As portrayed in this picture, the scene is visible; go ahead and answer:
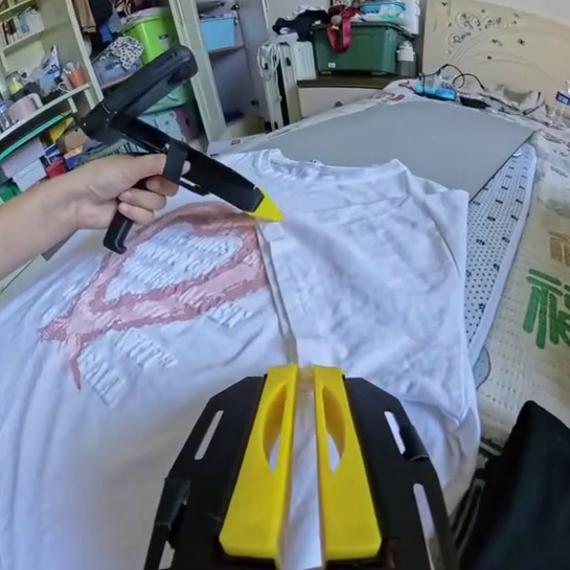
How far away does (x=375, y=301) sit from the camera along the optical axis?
0.304 m

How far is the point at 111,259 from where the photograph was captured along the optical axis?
0.502m

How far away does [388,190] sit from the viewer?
50.6cm

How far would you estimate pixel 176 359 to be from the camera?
29.3cm

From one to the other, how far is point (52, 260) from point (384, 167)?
74.5cm

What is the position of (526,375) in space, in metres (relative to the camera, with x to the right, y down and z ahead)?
(0.251, 0.075, 0.235)

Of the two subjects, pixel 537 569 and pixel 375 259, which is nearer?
pixel 537 569

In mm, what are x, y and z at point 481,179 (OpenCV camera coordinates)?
(415, -262, 569)

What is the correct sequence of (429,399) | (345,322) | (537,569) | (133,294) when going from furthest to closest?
1. (133,294)
2. (345,322)
3. (429,399)
4. (537,569)

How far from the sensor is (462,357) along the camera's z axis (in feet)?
0.769

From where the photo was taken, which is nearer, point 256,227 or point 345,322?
point 345,322

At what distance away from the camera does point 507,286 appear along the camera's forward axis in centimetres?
33.2

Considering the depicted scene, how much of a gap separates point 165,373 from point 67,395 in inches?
5.55

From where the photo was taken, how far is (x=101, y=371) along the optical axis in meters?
0.301

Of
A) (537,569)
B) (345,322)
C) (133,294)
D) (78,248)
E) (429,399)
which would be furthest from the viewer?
(78,248)

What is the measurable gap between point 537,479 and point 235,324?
30.4 cm

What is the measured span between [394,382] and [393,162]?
51.0 centimetres

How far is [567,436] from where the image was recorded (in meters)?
0.143

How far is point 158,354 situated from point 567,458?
15.45 inches

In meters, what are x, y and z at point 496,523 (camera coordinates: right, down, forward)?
(0.130, 0.132, 0.108)

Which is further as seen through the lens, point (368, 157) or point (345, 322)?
point (368, 157)

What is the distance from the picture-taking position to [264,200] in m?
0.435

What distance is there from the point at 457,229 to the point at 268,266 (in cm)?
28.1
